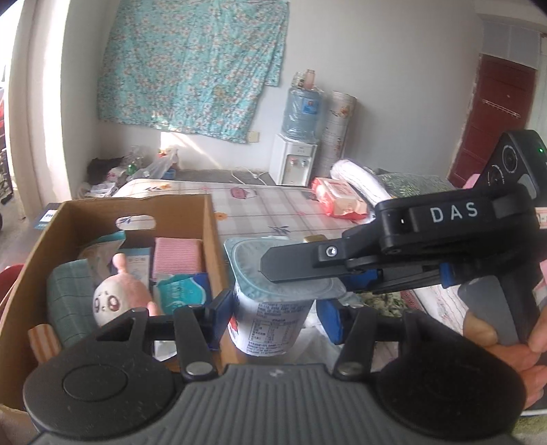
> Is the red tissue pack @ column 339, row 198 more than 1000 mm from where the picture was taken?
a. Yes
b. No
b
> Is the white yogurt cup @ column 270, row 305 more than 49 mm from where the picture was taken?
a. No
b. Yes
b
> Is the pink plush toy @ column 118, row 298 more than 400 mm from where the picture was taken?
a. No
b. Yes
a
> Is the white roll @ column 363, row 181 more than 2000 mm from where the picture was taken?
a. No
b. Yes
a
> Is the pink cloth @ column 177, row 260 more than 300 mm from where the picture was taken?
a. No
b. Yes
b
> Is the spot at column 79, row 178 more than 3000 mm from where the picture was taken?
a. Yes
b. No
b
